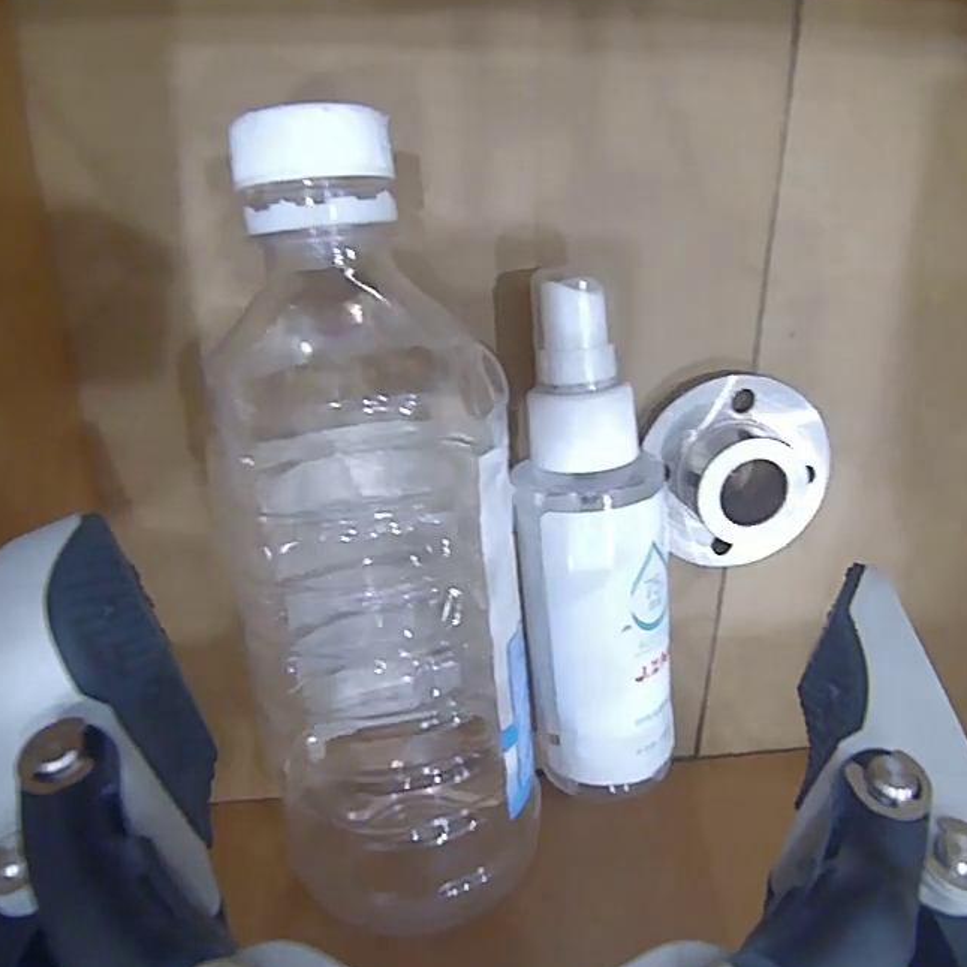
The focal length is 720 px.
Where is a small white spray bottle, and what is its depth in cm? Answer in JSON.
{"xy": [587, 490], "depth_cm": 17.4}
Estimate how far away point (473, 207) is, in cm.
17.9
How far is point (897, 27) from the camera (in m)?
0.172
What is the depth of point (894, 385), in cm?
20.7
